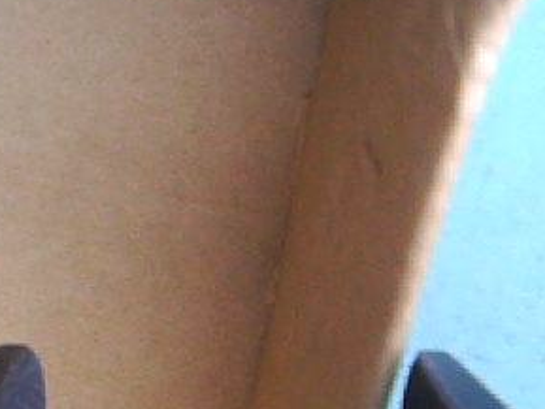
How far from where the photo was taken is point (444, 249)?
27.1 cm

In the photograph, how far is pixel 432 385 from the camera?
10.9cm

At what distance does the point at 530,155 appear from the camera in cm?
27.4

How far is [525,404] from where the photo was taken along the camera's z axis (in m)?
0.27

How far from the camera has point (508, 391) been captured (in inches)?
10.78
